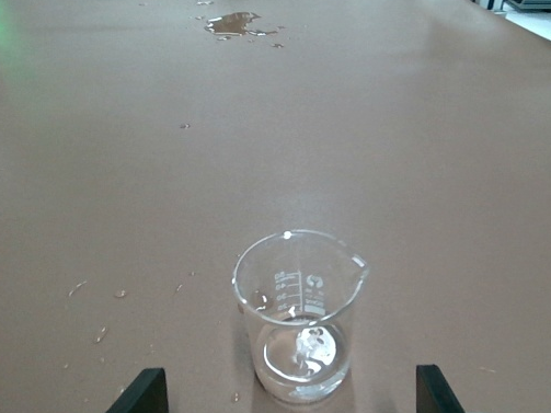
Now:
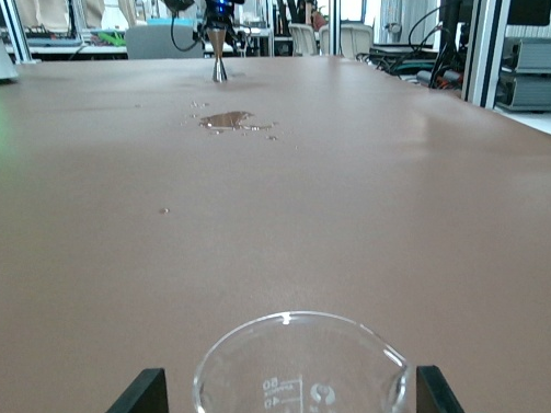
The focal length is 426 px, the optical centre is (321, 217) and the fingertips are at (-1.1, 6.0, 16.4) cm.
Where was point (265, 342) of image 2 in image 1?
[275, 250]
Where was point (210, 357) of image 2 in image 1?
[240, 263]
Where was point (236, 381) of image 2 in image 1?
[257, 274]
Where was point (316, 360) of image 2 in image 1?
[309, 261]
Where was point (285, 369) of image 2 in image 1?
[289, 266]
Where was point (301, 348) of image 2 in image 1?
[299, 254]
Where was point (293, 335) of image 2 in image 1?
[293, 246]
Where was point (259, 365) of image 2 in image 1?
[271, 264]
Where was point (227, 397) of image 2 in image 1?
[252, 283]
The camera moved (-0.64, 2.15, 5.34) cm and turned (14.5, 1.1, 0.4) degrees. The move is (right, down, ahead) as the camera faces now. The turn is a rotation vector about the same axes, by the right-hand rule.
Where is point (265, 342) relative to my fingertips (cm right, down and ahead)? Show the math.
In image 1: (275, 250)
Lens distortion: small, but there's too little parallax to triangulate reliably
Estimated depth ≈ 18.0 cm
Right of the camera = (x - centre x) · depth / focal length = (265 - 321) · 18.0 / 426 = -2.4 cm
Down from the camera = (y - centre y) · depth / focal length = (342 - 217) · 18.0 / 426 = 5.3 cm
Offset = (right, down, depth) - fingertips = (-2.4, 5.3, 18.0) - (-1.1, 6.0, 16.4) = (-1.3, -0.7, 1.6) cm
Would the fingertips close on that exact spot? no
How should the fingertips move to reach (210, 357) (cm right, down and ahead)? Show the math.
In image 1: (240, 263)
Lens distortion: too large to triangulate
Estimated depth ≈ 17.7 cm
Right of the camera = (x - centre x) · depth / focal length = (210 - 321) · 17.7 / 426 = -4.6 cm
Down from the camera = (y - centre y) · depth / focal length = (357 - 217) · 17.7 / 426 = 5.8 cm
Offset = (right, down, depth) - fingertips = (-4.6, 5.8, 17.7) - (-1.1, 6.0, 16.4) = (-3.5, -0.2, 1.3) cm
Would the fingertips close on that exact spot? maybe
